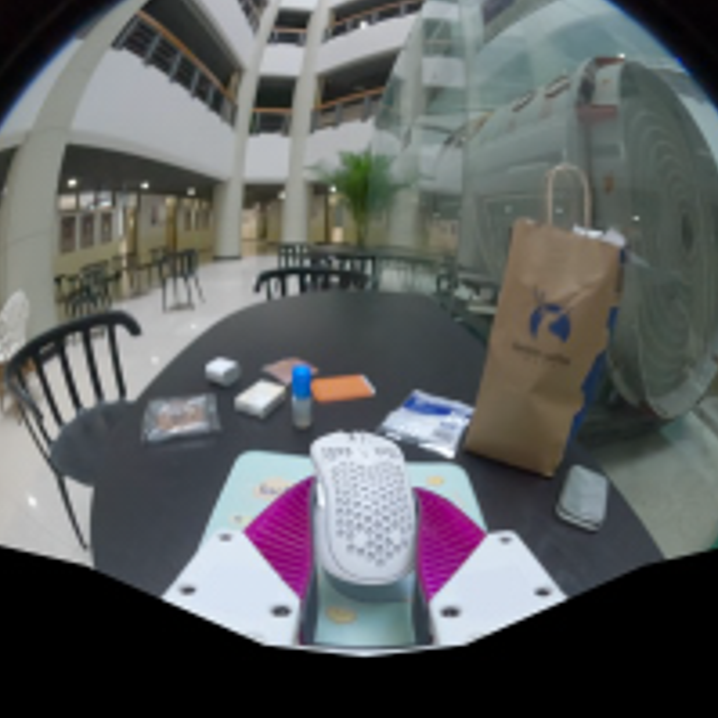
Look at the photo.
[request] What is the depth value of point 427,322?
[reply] 94.4 centimeters
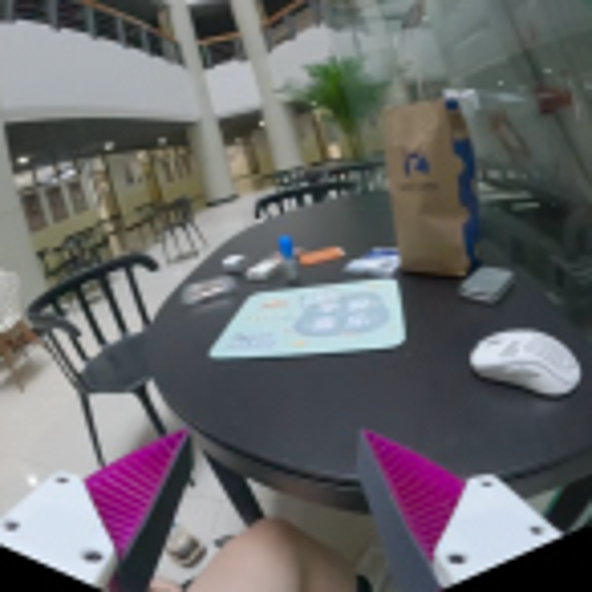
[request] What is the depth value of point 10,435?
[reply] 157.7 centimeters
